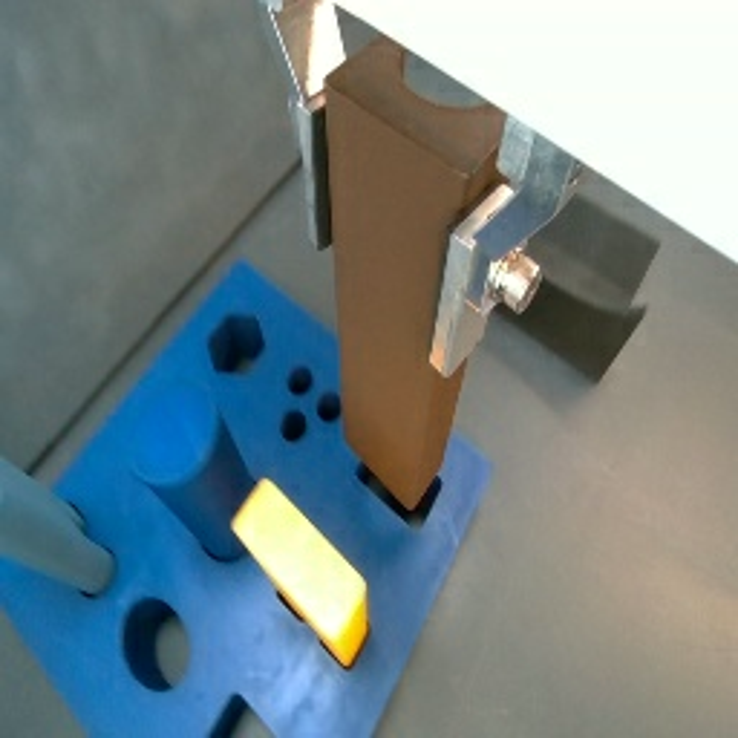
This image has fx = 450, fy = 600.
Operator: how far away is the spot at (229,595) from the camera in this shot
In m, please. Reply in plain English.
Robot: The picture puts the spot at (229,595) at a depth of 0.266 metres.
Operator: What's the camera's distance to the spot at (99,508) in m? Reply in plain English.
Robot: In camera coordinates, the spot at (99,508) has a depth of 0.288 metres.
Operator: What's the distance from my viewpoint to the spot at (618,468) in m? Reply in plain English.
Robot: Measured from the camera, the spot at (618,468) is 0.344 metres away.
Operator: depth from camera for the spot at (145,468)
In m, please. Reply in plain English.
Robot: The distance between the lens and the spot at (145,468) is 0.191 metres.
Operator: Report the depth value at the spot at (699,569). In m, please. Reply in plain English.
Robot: The spot at (699,569) appears at a camera distance of 0.315 metres.
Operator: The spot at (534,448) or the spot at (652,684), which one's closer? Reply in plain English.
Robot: Depth-wise, of the spot at (652,684) and the spot at (534,448), the nearer is the spot at (652,684).
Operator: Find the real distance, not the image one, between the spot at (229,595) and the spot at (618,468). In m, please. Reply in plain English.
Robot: A string stretched from the spot at (229,595) to the spot at (618,468) would measure 0.290 metres.
